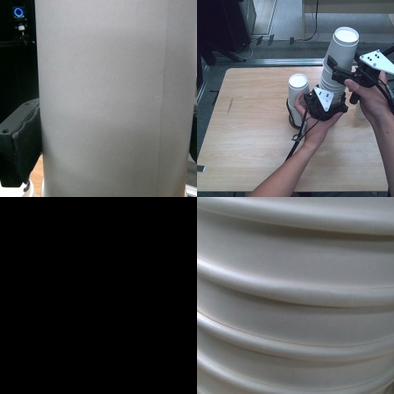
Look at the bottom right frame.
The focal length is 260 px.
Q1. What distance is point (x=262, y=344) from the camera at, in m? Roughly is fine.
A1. The camera is 0.05 m from point (x=262, y=344).

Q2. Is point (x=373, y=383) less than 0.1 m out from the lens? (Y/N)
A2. Y

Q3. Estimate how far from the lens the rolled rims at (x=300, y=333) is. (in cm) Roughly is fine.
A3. About 5 cm from the camera.

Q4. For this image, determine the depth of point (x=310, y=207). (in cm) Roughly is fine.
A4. Estimated at 4 cm.

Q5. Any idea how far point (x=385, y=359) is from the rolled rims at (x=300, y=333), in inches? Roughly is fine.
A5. It comes to 1 in.

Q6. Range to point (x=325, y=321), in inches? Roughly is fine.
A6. Looks like 2 in.

